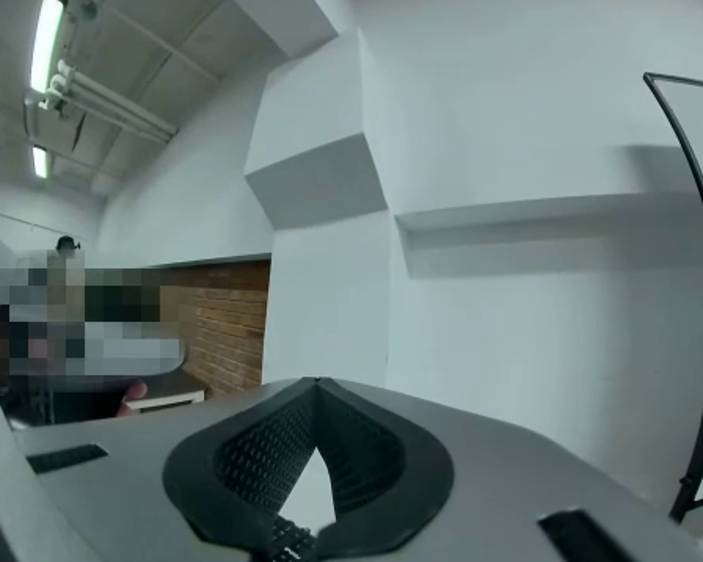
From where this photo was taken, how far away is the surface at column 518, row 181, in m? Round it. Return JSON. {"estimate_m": 0.48}
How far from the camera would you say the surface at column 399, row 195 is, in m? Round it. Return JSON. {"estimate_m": 0.61}
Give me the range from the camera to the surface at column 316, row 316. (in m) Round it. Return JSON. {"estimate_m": 0.65}
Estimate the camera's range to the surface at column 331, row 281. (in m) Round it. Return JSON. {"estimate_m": 0.64}
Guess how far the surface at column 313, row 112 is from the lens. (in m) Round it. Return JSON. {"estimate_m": 0.56}
